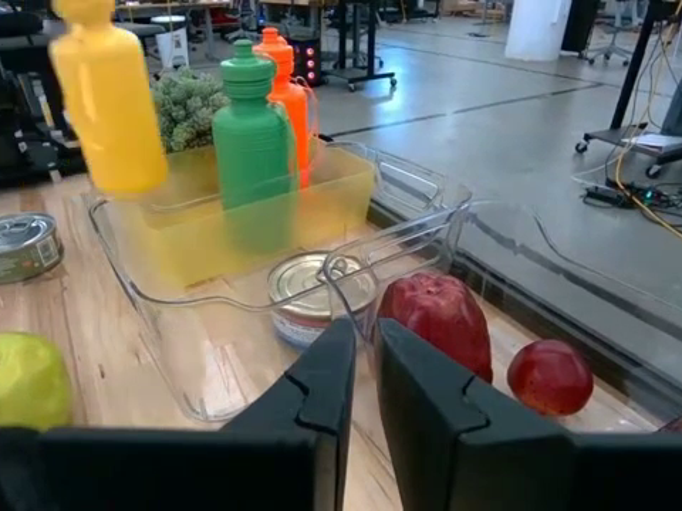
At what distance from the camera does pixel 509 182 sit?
285.0cm

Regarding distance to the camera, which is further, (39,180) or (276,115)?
(39,180)

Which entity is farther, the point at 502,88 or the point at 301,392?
the point at 502,88

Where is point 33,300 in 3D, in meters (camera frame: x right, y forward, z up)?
(-0.281, 0.407, -0.041)

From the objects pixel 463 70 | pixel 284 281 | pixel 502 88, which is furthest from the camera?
pixel 463 70

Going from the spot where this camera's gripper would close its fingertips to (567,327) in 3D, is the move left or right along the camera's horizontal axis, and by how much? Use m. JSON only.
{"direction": "right", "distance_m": 0.166}

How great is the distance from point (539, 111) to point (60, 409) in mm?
4517

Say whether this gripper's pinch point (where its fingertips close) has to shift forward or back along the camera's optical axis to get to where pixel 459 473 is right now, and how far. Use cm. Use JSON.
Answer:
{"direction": "back", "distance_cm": 5.1}

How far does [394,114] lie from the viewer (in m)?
4.05

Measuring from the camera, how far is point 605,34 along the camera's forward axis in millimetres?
6203

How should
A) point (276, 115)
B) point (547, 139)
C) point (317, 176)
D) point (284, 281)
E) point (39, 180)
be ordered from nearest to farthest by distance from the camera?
1. point (284, 281)
2. point (276, 115)
3. point (317, 176)
4. point (39, 180)
5. point (547, 139)

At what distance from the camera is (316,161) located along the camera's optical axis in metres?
0.55

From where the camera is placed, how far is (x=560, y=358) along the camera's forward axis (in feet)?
0.95

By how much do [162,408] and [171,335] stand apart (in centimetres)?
7.5

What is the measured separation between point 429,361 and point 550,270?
13.85 inches

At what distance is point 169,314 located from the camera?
0.39 metres

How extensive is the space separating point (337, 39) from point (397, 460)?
19.185 feet

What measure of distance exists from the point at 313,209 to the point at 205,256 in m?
0.12

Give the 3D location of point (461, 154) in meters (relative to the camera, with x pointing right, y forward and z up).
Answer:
(0.831, 3.251, 0.706)

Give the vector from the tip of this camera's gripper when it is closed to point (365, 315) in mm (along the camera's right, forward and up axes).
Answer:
(10, 183, -19)

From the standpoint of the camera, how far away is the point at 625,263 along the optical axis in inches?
81.68

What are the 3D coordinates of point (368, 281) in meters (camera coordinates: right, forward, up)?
(0.018, 0.309, -0.018)

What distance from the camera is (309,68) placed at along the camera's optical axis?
4964mm

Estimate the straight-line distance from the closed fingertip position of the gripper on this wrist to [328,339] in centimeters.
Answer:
2.0

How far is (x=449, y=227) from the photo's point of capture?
1.094ft

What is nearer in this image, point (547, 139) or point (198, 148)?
point (198, 148)

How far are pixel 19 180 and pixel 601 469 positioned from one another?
76.0 centimetres
